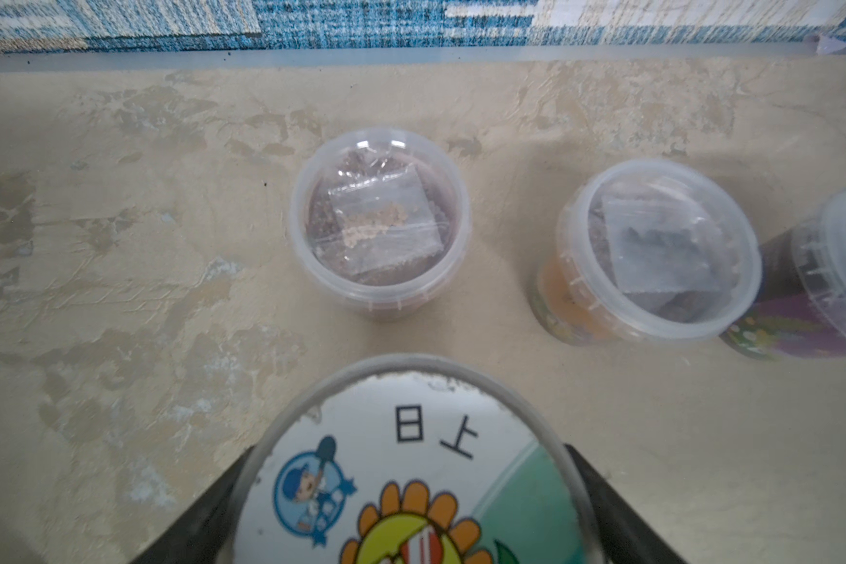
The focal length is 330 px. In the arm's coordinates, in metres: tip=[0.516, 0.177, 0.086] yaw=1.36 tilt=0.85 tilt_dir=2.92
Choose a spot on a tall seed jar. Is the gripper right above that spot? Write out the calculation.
Tall seed jar: pixel (401, 528)
Where the gripper would land: (409, 473)
Offset right in the picture: about -0.001 m
Offset up in the picture: about -0.007 m
Picture right, in the arm's axes = (cos(yaw), sin(yaw)) = (cos(1.36), sin(1.36)) = (0.209, 0.978)
Picture up, in the arm's axes = (-sin(yaw), cos(yaw)) = (-0.978, 0.209)
Move = offset right * picture right + offset up * picture up = -0.001 * (0.209, 0.978) + (-0.007) * (-0.978, 0.209) = (0.007, -0.002) m
New position = tip + move = (0.516, 0.177) + (0.007, -0.002) = (0.523, 0.175) m
Distance to move = sqrt(0.007^2 + (-0.002)^2) = 0.007 m
Lined up (within 0.02 m)? 0.007 < 0.02, so yes
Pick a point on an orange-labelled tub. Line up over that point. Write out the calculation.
Orange-labelled tub: pixel (653, 252)
Where the gripper would land: (409, 473)
Offset right in the picture: about 0.094 m
Offset up in the picture: about 0.071 m
Picture right, in the arm's axes = (cos(yaw), sin(yaw)) = (cos(1.36), sin(1.36)) = (0.209, 0.978)
Picture up, in the arm's axes = (-sin(yaw), cos(yaw)) = (-0.978, 0.209)
Move = offset right * picture right + offset up * picture up = 0.094 * (0.209, 0.978) + 0.071 * (-0.978, 0.209) = (-0.050, 0.107) m
New position = tip + move = (0.516, 0.177) + (-0.050, 0.107) = (0.466, 0.284) m
Distance to move = sqrt((-0.050)^2 + 0.107^2) = 0.118 m
Lined up before moving (within 0.02 m)? 0.118 >= 0.02, so no
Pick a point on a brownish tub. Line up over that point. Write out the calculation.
Brownish tub: pixel (379, 221)
Where the gripper would land: (409, 473)
Offset right in the picture: about -0.012 m
Offset up in the picture: about 0.080 m
Picture right, in the arm's axes = (cos(yaw), sin(yaw)) = (cos(1.36), sin(1.36)) = (0.209, 0.978)
Picture up, in the arm's axes = (-sin(yaw), cos(yaw)) = (-0.978, 0.209)
Move = offset right * picture right + offset up * picture up = -0.012 * (0.209, 0.978) + 0.080 * (-0.978, 0.209) = (-0.081, 0.005) m
New position = tip + move = (0.516, 0.177) + (-0.081, 0.005) = (0.435, 0.182) m
Distance to move = sqrt((-0.081)^2 + 0.005^2) = 0.081 m
Lined up before moving (within 0.02 m)? 0.081 >= 0.02, so no
